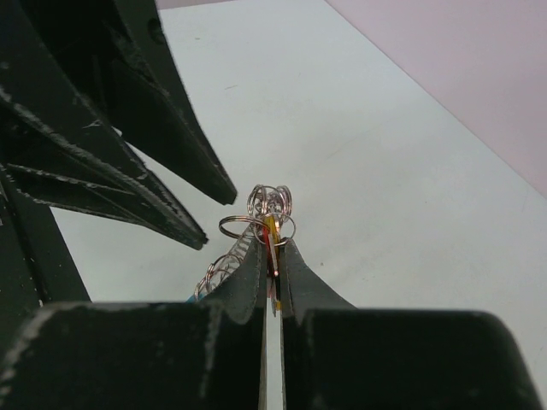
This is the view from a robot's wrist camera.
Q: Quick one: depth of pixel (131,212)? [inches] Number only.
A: 5.9
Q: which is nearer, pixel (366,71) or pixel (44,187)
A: pixel (44,187)
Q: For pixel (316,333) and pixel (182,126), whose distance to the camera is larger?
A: pixel (182,126)
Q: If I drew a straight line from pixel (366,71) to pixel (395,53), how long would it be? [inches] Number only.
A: 4.0
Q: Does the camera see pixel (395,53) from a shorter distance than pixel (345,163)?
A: Nope
